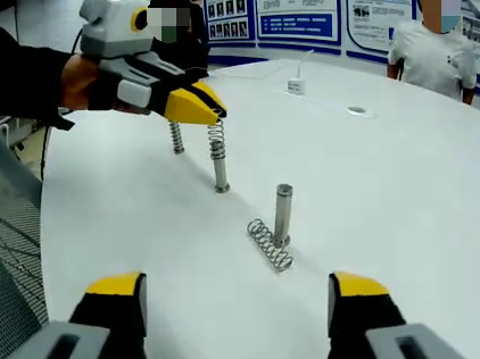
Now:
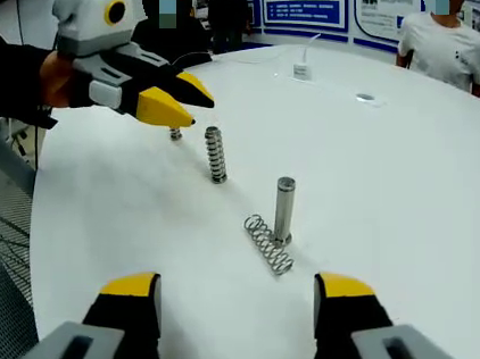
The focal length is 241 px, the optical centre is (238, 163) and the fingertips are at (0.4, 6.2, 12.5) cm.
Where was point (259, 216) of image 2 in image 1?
[261, 220]
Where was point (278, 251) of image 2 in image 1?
[278, 250]
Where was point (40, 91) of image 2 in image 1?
[60, 93]
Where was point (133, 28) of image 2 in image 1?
[152, 38]
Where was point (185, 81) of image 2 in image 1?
[200, 89]
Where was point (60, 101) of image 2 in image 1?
[80, 103]
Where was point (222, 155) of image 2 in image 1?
[224, 167]
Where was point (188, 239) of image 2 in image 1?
[194, 242]
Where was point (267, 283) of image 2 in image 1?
[269, 282]
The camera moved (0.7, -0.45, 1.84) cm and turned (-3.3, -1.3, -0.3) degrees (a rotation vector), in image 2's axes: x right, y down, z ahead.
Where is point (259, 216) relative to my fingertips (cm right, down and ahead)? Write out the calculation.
Match in image 1: (261, 220)
Lens distortion: small
Corrected for the turn = (261, 220) rotated by (3.3, 1.3, 0.3) degrees = (266, 206)
Disparity in y = 206 - 216 = -10 px
Pixels from centre = 206 - 163 = 43 px
Depth = (focal length * move down - pixels from centre * move ahead) / disparity = (241 * (-0.45) - 43 * 1.84) / (-10) = (-108.45 - 79.12) / (-10) = -187.57 / (-10) = 18.8 cm
Right of the camera = (x - centre x) * depth / focal length = (259 - 238) * 18.8 / 241 = 1.6 cm
Down from the camera = (y - centre y) * depth / focal length = (216 - 163) * 18.8 / 241 = 4.1 cm
Offset = (right, down, depth) - fingertips = (1.6, 4.1, 18.8) - (0.4, 6.2, 12.5) = (1.2, -2.1, 6.3) cm
Would the fingertips close on that exact spot? no
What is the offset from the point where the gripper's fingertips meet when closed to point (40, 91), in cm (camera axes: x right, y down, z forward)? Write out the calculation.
Match in image 1: (60, 93)
Lens distortion: too large to triangulate
Depth ≈ 18.8 cm
Right of the camera ≈ -21.7 cm
Down from the camera ≈ -7.9 cm
Offset = (right, down, depth) - fingertips = (-21.7, -7.9, 18.8) - (0.4, 6.2, 12.5) = (-22.1, -14.1, 6.3) cm
Would the fingertips close on that exact spot? no
